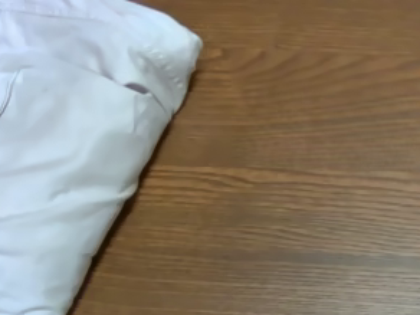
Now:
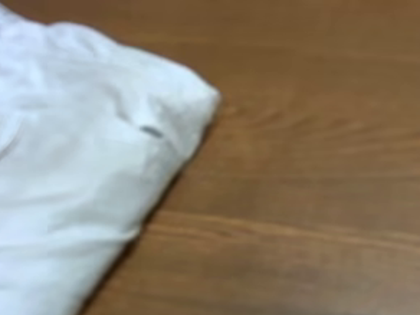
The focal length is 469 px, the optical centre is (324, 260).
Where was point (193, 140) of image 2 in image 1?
[179, 90]
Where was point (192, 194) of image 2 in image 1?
[184, 146]
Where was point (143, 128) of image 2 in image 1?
[127, 85]
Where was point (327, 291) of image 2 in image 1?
[320, 233]
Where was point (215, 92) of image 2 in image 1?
[196, 38]
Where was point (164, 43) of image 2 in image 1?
out of view
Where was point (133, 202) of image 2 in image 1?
[126, 160]
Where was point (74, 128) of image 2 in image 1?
[60, 90]
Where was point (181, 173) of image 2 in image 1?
[172, 124]
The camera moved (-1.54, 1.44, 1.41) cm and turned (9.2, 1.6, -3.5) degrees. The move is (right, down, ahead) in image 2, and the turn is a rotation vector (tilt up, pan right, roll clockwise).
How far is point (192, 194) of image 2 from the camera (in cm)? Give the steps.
Same point in image 1: (184, 146)
Lens distortion: small
Without the rotation = (184, 146) rotated by (-9.2, -1.6, 3.5) degrees = (178, 214)
Shift in y = 214 - 194 = 20 px
Pixels from centre = 214 - 260 = -46 px
Depth = (focal length * move down - pixels from centre * move ahead) / shift = (469 * 1.44 - (-46) * 1.41) / 20 = (675.36 - (-64.86)) / 20 = 740.22 / 20 = 37.0 cm
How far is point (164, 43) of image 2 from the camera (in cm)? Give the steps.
Same point in image 1: out of view, so can't triangulate
Depth by eye ~ 46.4 cm
